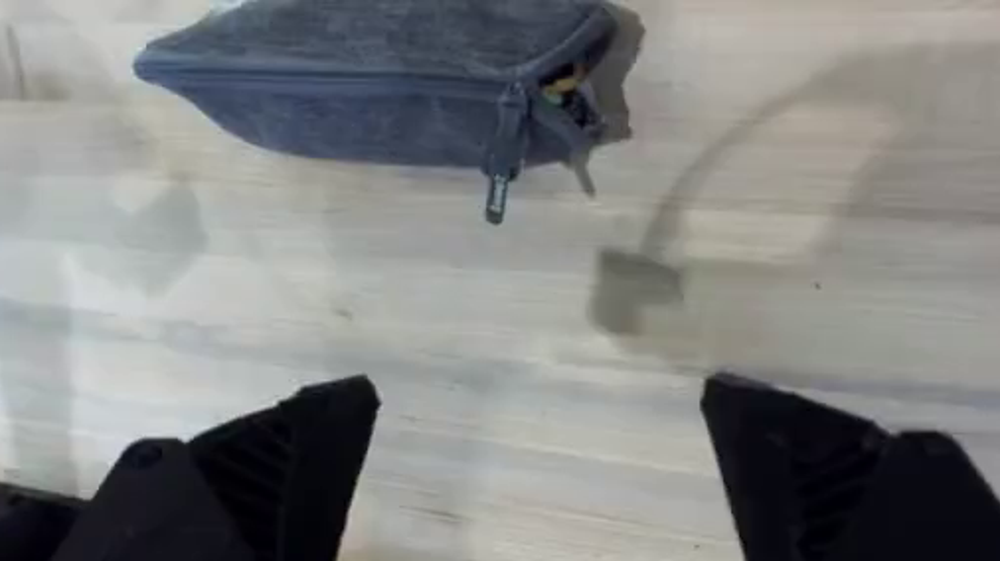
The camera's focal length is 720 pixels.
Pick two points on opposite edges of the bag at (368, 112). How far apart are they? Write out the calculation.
Actual size ≈ 21.5 cm
Edge pixels: (202, 112), (627, 112)
Size in pixels = 627 - 202 = 425 px
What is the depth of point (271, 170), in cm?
43.2
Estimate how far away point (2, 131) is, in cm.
48.3
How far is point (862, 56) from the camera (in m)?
0.33
